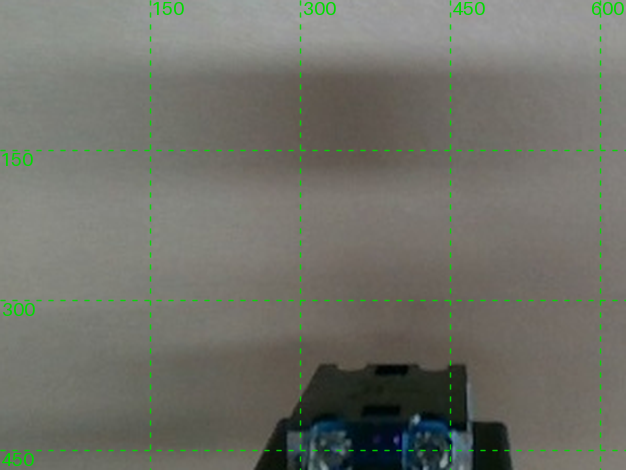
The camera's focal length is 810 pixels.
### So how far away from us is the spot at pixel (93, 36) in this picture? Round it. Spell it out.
Twenty-one centimetres.

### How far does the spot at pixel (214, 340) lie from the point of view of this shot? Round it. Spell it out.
Twenty-three centimetres.

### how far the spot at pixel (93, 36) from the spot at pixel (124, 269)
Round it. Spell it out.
Six centimetres.

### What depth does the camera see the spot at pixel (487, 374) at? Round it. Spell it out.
Twenty-three centimetres.

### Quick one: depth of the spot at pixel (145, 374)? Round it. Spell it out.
Twenty-three centimetres.

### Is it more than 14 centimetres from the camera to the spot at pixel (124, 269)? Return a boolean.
True

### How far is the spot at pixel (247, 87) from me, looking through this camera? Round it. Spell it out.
Twenty-one centimetres.

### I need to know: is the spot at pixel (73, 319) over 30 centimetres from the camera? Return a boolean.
False

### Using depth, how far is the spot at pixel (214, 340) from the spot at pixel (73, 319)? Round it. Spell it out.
Four centimetres.

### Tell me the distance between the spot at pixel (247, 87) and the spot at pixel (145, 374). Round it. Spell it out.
Eight centimetres.

